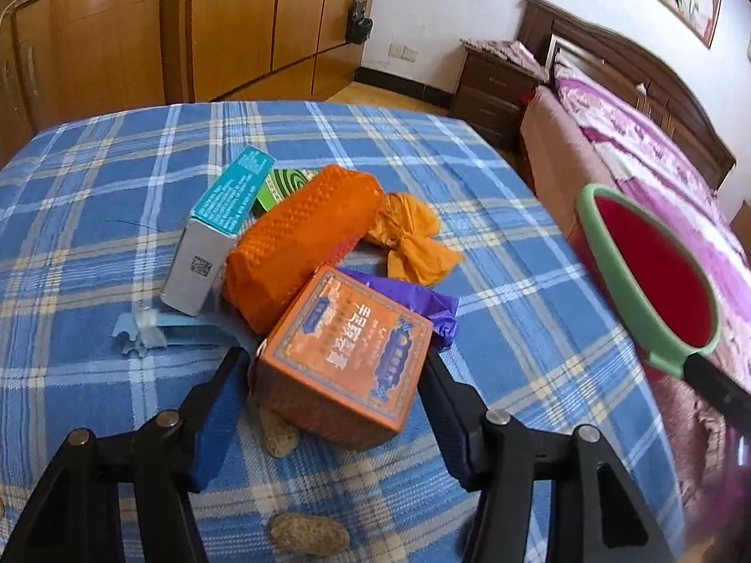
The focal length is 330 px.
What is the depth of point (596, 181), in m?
0.685
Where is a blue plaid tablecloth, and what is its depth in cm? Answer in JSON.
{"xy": [72, 214], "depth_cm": 18.3}
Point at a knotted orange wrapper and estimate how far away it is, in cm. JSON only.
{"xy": [409, 235], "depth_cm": 18.9}
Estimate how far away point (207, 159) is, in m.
0.241
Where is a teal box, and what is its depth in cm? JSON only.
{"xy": [229, 204], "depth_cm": 12.2}
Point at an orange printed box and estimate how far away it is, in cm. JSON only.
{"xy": [340, 359], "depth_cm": 9.4}
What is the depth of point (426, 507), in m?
0.109
